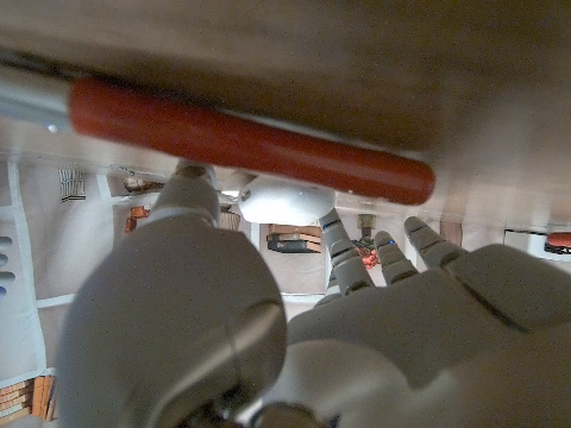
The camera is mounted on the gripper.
The object referred to as the orange-red handle is roughly 0.085m long.
For the orange-red handle versus the case, closer to the camera is the orange-red handle.
